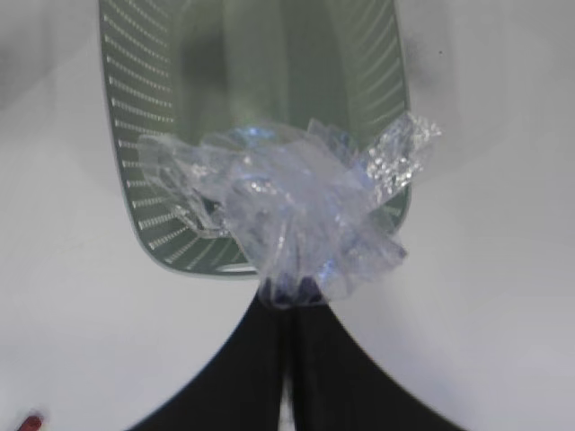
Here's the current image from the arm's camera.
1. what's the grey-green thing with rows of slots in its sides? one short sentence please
it's a plastic basket.
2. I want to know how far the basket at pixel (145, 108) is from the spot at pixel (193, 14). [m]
approx. 0.086 m
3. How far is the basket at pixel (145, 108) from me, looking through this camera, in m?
approx. 0.282 m
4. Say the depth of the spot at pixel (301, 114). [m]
approx. 0.317 m
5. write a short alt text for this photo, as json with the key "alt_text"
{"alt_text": "a dark gripper holding crumpled clear plastic over a grey-green slotted basket on a white surface"}
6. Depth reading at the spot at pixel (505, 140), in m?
approx. 0.312 m
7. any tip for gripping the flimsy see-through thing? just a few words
pinch a bunched-up fold firmly
